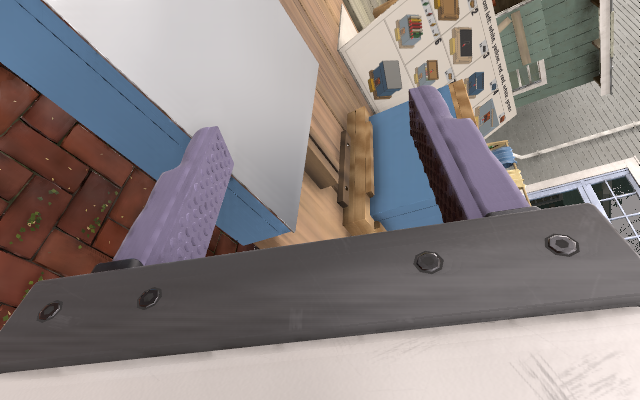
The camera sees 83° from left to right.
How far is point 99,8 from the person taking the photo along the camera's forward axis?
0.531 feet

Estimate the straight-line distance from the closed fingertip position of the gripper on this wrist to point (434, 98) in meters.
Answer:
0.049

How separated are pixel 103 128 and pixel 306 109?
0.178 metres

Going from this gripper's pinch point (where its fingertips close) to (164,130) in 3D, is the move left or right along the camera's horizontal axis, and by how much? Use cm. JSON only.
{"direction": "left", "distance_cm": 8.0}

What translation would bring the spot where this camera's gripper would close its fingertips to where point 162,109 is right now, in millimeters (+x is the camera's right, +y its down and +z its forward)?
(-76, -15, 28)

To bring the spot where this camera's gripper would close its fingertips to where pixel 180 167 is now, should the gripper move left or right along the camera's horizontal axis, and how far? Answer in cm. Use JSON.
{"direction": "left", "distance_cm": 4.7}

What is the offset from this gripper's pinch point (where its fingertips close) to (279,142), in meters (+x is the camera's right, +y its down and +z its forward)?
(-0.028, -0.013, 0.120)

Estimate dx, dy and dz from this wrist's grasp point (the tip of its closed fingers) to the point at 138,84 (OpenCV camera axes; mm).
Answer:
(-83, -25, 19)

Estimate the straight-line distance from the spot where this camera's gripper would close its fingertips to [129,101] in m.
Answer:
0.097

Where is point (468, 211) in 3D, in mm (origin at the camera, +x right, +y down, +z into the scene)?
(35, 3, 84)

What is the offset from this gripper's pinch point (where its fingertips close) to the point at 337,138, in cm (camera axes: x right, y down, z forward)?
(2.7, -5.9, 36.7)

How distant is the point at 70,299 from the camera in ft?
0.231

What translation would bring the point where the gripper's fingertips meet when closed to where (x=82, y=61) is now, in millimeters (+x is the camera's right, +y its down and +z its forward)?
(-104, -32, 12)

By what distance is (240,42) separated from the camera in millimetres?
261

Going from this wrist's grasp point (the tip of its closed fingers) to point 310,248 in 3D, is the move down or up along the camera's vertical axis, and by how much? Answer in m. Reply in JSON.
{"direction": "down", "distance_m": 0.039}

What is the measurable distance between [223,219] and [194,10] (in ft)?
0.440

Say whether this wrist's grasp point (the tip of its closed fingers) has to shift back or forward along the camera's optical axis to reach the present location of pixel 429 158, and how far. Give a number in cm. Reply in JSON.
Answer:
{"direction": "back", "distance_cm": 3.2}

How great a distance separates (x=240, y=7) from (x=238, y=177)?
0.483ft

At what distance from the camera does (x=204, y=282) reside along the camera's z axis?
6.7cm

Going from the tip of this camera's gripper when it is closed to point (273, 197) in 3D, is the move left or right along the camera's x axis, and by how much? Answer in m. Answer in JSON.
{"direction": "left", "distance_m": 0.029}
